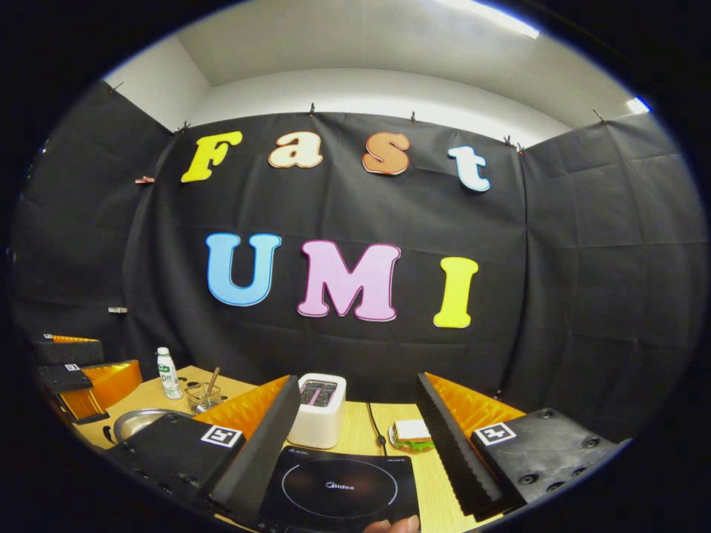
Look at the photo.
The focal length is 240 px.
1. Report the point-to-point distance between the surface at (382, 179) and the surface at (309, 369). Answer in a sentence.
I get 0.941 m.
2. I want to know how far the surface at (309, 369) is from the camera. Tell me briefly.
Roughly 0.863 m from the viewpoint.
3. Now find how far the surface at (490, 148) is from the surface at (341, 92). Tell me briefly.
Approximately 0.954 m.
